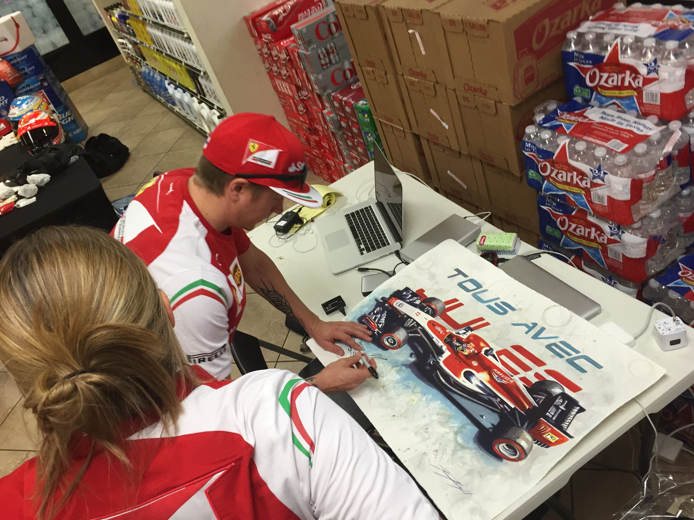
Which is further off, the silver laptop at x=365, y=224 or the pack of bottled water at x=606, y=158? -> the silver laptop
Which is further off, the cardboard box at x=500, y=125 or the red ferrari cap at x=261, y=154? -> the cardboard box
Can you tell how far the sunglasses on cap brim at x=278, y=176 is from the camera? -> 152.8 cm
